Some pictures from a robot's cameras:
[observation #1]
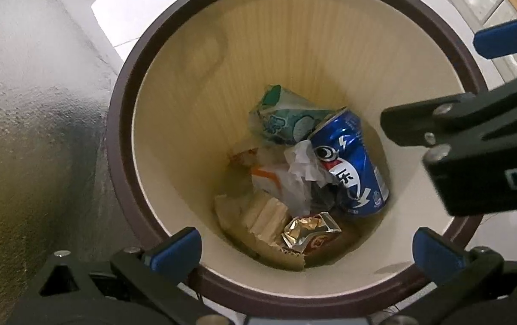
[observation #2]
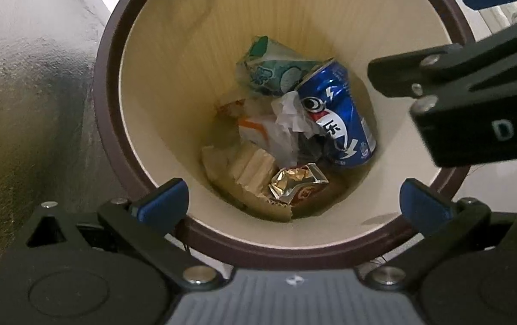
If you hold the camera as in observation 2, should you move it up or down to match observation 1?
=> up
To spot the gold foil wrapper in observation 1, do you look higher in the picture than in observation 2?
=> no
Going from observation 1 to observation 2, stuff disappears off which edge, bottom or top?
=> top
